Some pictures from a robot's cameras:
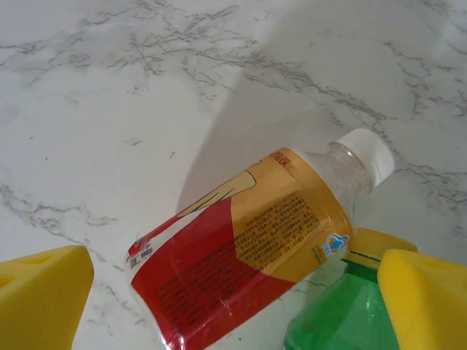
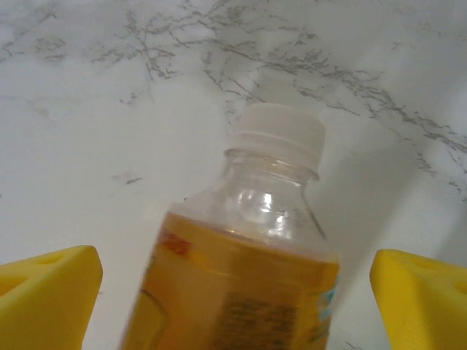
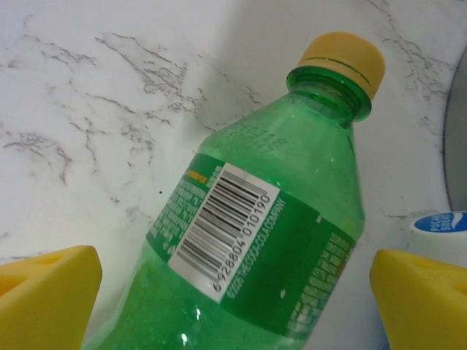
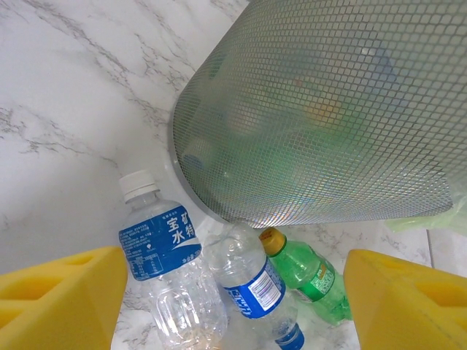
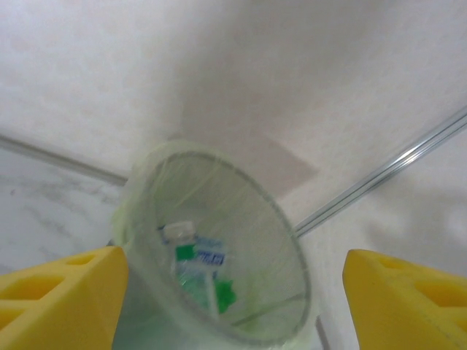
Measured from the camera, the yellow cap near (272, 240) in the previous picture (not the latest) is 32 centimeters away.
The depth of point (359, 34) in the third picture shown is 14 centimeters.
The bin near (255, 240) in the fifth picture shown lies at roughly 48 centimeters from the camera.
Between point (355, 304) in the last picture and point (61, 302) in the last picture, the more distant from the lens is point (355, 304) in the last picture.
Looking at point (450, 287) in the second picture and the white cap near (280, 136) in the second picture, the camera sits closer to point (450, 287) in the second picture.
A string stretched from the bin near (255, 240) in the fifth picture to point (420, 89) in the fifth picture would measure 53 centimeters.
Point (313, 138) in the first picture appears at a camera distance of 18 centimeters.
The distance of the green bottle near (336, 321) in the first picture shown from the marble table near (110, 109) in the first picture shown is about 18 centimeters.
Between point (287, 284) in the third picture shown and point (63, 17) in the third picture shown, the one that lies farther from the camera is point (63, 17) in the third picture shown.
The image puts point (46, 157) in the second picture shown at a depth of 13 centimeters.
